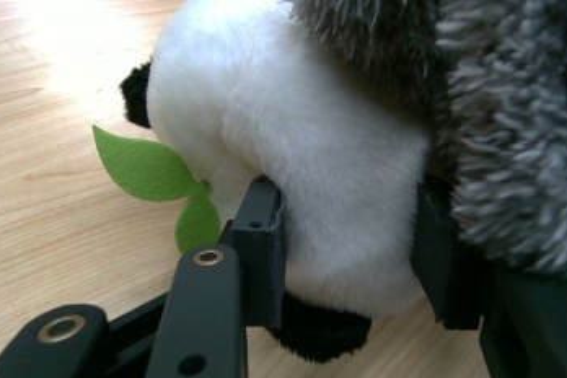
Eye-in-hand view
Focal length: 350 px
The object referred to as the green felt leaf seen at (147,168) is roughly three centimetres long.
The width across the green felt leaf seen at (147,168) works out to two centimetres.
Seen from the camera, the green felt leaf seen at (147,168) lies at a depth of eleven centimetres.
